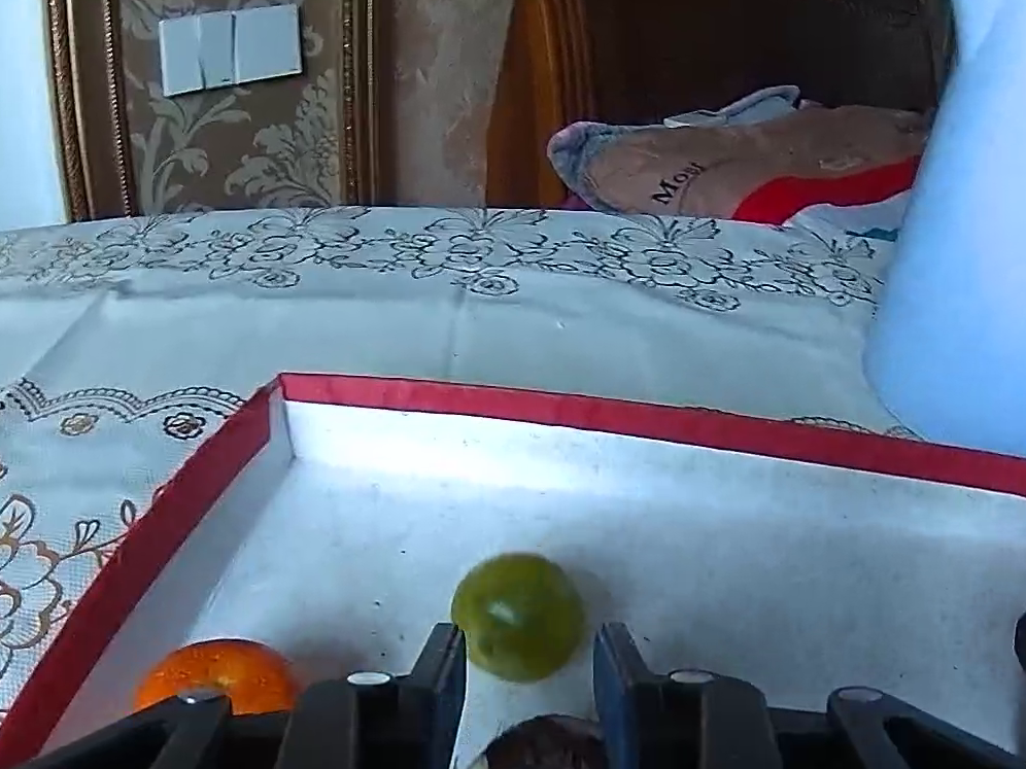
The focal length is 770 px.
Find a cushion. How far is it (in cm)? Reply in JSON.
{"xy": [731, 169], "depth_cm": 94.2}
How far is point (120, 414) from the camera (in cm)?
28.9
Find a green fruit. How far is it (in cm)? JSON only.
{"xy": [519, 616], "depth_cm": 18.1}
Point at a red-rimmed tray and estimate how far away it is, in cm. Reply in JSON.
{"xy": [700, 431], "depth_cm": 24.2}
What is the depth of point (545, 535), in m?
0.238
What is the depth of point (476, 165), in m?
1.128
